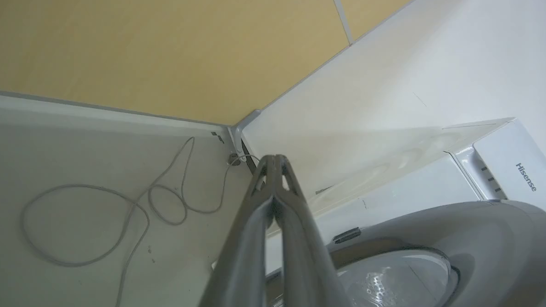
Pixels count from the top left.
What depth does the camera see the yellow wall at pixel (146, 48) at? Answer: The camera is separated from the yellow wall at pixel (146, 48) by 54.1 centimetres.
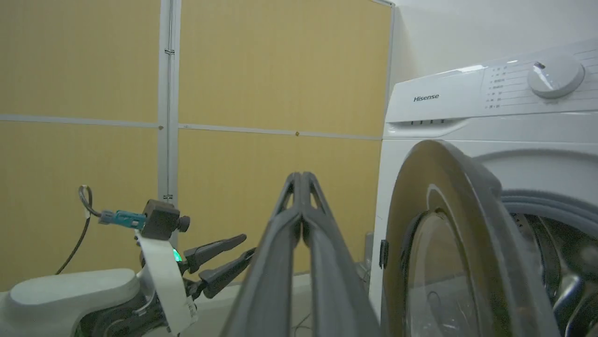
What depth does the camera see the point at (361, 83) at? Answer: The camera is separated from the point at (361, 83) by 113.6 centimetres.
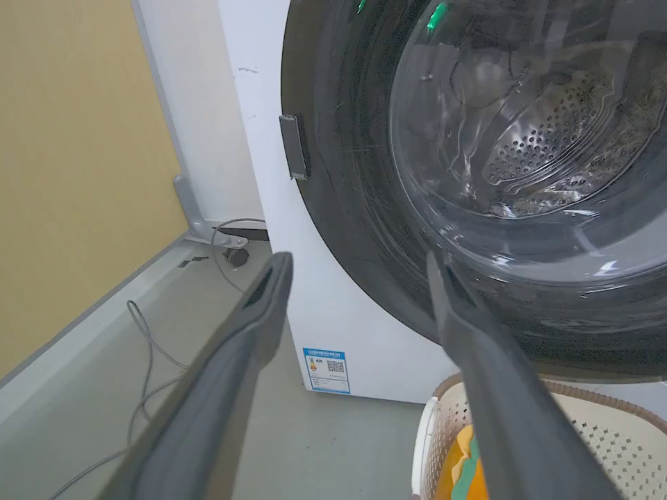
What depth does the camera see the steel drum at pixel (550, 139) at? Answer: The camera is separated from the steel drum at pixel (550, 139) by 33.4 centimetres.
